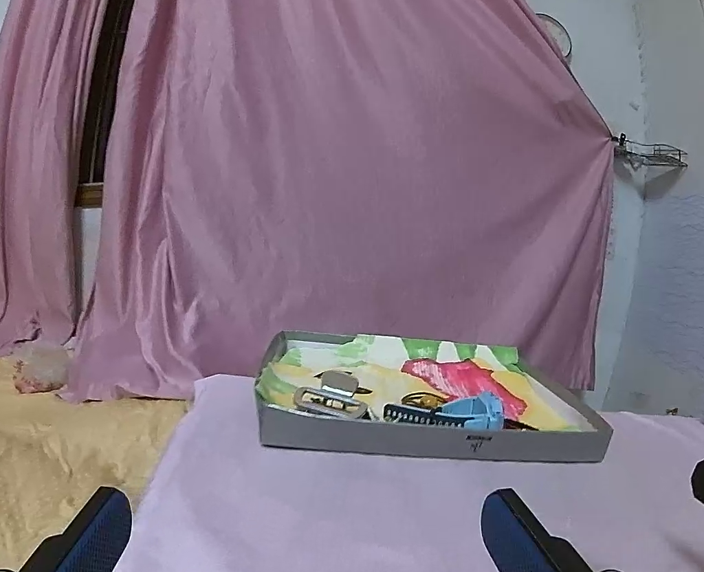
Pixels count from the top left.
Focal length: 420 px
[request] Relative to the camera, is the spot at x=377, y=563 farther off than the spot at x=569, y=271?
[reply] no
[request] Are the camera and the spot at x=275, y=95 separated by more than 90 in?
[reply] no
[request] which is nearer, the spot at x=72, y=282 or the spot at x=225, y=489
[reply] spot at x=225, y=489
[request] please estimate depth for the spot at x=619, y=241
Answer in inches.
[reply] 52.8
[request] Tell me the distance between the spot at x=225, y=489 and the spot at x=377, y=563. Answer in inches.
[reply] 4.5
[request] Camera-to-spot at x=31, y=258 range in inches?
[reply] 47.2
